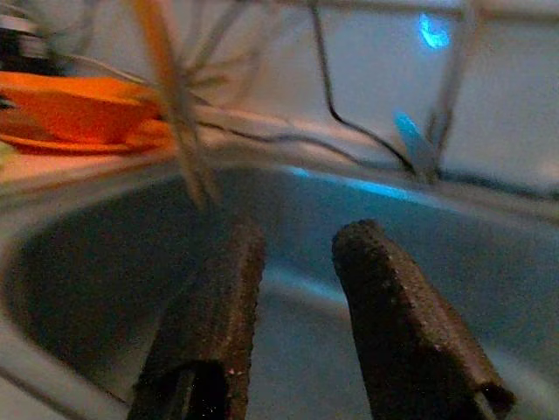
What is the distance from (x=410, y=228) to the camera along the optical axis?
15.72 inches

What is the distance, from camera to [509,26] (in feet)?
1.26

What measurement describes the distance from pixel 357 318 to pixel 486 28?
44.1 centimetres

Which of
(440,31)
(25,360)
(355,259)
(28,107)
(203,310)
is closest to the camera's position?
(203,310)

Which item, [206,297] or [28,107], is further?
[28,107]

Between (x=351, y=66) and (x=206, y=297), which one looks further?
(x=351, y=66)

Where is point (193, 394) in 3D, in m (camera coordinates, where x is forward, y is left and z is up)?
(0.056, 0.013, -0.030)

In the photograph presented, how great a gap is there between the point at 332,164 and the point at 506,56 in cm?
23.1

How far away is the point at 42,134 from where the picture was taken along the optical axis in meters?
0.39

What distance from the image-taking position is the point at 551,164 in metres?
0.41

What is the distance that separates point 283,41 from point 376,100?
153 millimetres

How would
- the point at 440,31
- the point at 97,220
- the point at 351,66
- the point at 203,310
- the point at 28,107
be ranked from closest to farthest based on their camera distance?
the point at 203,310 → the point at 97,220 → the point at 28,107 → the point at 440,31 → the point at 351,66

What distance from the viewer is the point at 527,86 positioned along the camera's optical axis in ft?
1.30

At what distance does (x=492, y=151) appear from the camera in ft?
1.41

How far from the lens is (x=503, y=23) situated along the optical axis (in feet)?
1.26

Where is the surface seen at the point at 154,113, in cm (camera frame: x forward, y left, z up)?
(39.0, 13.7, 10.4)

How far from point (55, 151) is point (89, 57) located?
360 mm

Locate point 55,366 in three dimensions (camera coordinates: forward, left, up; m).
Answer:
(0.130, 0.082, -0.059)

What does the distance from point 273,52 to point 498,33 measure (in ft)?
0.90

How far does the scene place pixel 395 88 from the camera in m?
0.45

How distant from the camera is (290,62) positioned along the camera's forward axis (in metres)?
0.49

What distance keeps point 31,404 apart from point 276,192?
0.35 metres

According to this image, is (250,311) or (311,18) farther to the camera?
(311,18)
